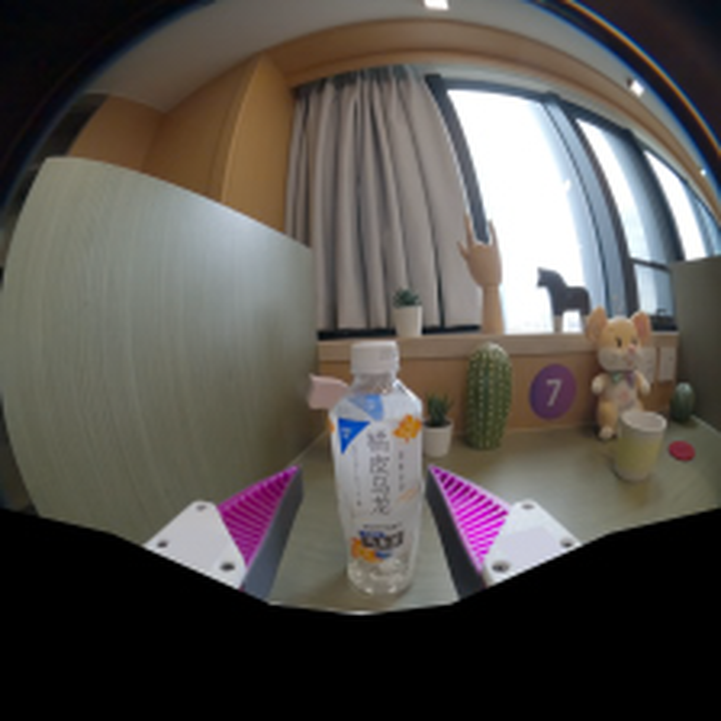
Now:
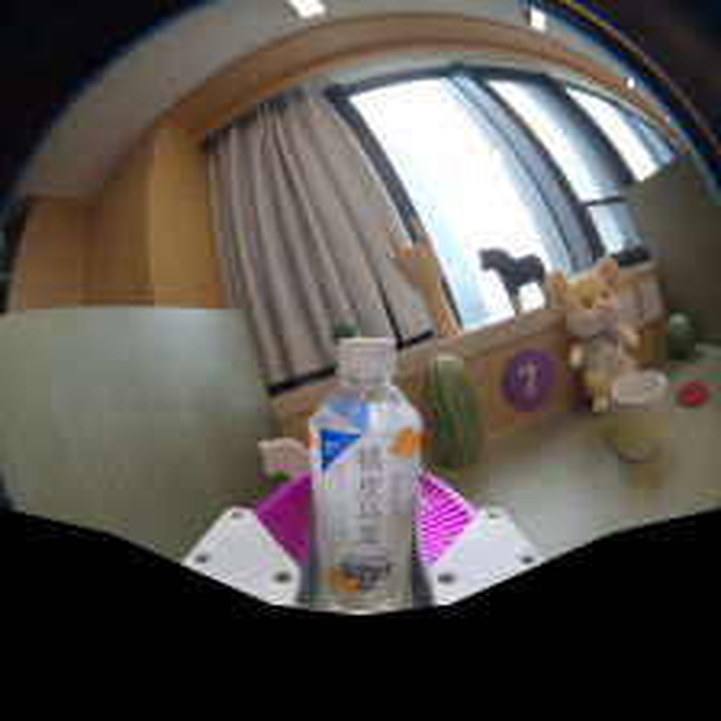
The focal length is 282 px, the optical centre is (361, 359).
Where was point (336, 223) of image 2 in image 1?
[413, 200]
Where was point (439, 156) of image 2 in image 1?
[516, 171]
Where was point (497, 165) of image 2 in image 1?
[565, 198]
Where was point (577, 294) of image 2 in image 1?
[612, 333]
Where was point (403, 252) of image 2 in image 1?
[475, 247]
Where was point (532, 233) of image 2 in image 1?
[578, 266]
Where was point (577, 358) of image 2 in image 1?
[598, 386]
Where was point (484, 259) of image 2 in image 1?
[541, 277]
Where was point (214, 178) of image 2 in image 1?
[298, 124]
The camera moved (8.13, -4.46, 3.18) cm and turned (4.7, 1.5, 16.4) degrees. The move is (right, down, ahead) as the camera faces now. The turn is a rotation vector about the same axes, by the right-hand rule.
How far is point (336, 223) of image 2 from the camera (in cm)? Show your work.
Same point in image 1: (413, 200)
Lens distortion: too large to triangulate
Depth by eye ≈ 79.1 cm
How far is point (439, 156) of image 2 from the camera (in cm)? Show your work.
Same point in image 1: (516, 171)
Lens distortion: too large to triangulate
Depth by eye ≈ 99.9 cm
